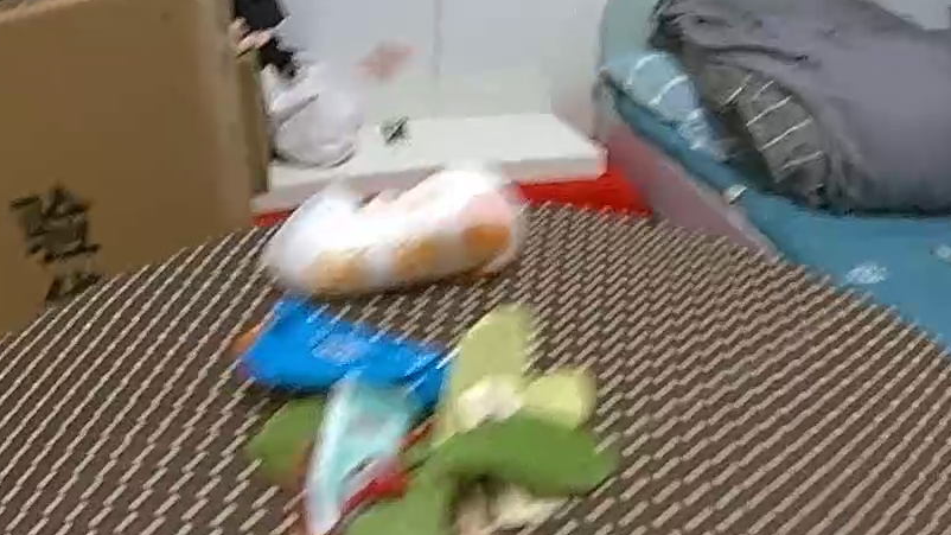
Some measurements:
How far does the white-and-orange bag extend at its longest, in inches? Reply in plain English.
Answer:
Approximately 5.3 inches.
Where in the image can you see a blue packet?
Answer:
330,354
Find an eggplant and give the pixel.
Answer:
I can't find the eggplant in this picture.
